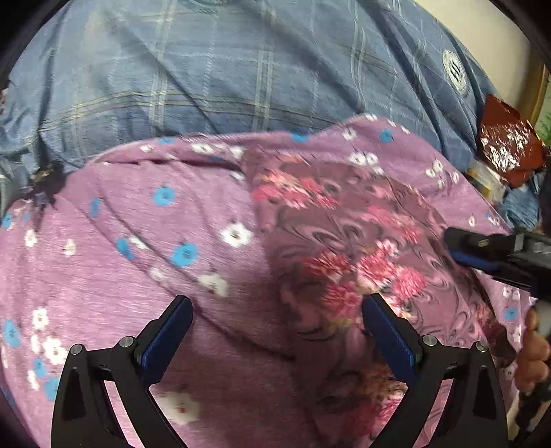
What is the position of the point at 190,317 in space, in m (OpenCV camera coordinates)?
(-0.051, 0.048, 0.110)

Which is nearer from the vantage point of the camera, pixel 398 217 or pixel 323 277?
pixel 323 277

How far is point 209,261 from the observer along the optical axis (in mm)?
154

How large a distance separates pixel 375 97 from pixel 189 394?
423 mm

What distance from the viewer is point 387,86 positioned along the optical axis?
0.867 feet

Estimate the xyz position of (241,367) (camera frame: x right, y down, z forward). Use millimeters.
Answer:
(-22, 78, 107)

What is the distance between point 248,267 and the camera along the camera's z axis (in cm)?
15.7

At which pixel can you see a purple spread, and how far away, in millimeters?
[103, 276], 118 millimeters

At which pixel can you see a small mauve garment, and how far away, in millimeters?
[331, 221], 154 millimeters

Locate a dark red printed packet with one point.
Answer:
[506,145]

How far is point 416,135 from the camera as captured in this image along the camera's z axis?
0.951 feet

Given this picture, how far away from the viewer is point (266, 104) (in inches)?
9.79

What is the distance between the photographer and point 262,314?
0.436 ft

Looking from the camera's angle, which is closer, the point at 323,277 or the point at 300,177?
the point at 323,277

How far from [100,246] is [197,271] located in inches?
3.64

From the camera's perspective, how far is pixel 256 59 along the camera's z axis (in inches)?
8.22

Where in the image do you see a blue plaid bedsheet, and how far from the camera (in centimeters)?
[224,69], 20.7 centimeters

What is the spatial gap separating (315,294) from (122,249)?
0.479ft

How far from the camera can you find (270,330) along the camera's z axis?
12.6cm

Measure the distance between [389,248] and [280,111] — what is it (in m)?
0.229

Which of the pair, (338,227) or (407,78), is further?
(407,78)
